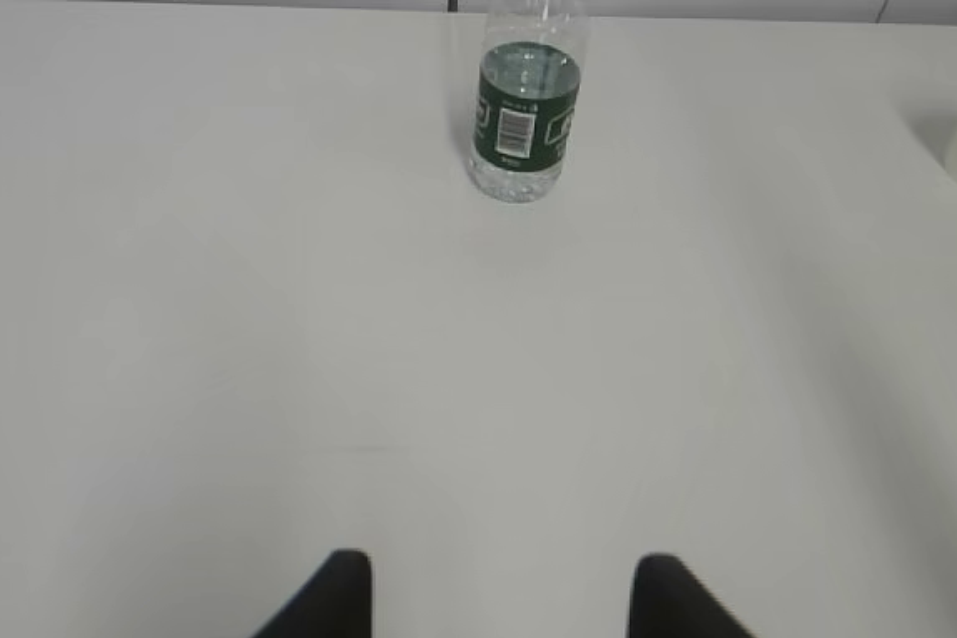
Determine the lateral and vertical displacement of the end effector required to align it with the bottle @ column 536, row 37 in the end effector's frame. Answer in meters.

0.019 meters to the right / 0.083 meters up

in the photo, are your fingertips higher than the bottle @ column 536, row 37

no

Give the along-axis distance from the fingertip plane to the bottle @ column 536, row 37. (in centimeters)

40.3 centimeters

